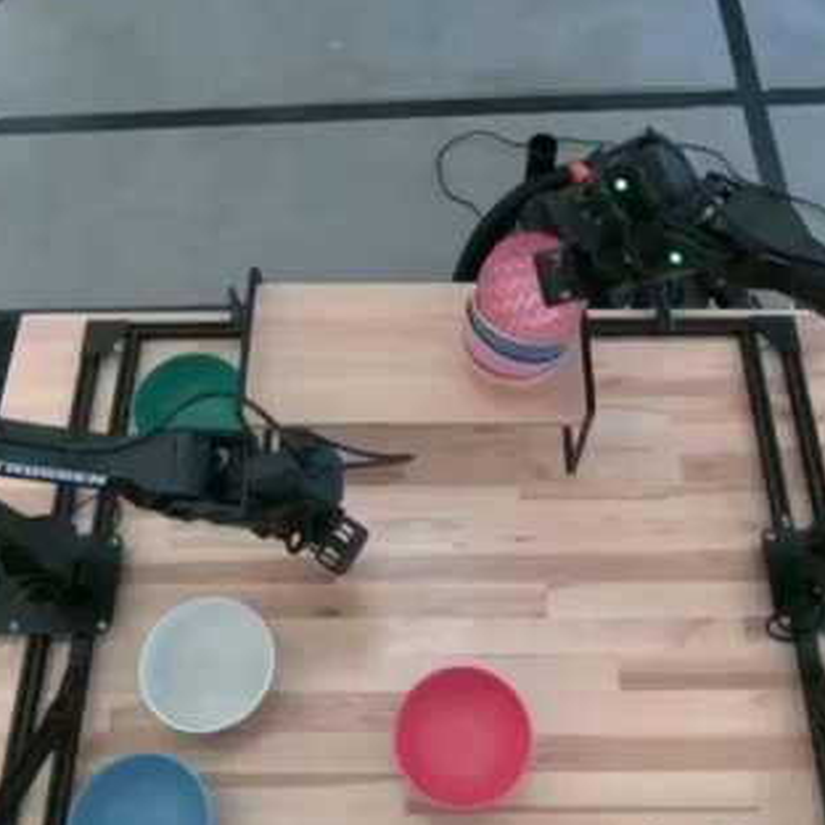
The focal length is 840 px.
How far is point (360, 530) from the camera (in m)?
0.850
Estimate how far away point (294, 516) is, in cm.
85.7
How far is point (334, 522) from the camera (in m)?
0.857
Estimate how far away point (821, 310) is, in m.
0.701
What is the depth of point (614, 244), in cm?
83.0
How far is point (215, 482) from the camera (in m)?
0.746
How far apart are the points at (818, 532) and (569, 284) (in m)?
0.386
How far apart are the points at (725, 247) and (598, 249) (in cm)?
16.6
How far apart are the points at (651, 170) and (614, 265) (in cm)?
11.6
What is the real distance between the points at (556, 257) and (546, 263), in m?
0.011
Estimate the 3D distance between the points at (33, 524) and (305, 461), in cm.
33.8
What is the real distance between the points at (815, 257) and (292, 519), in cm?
53.7
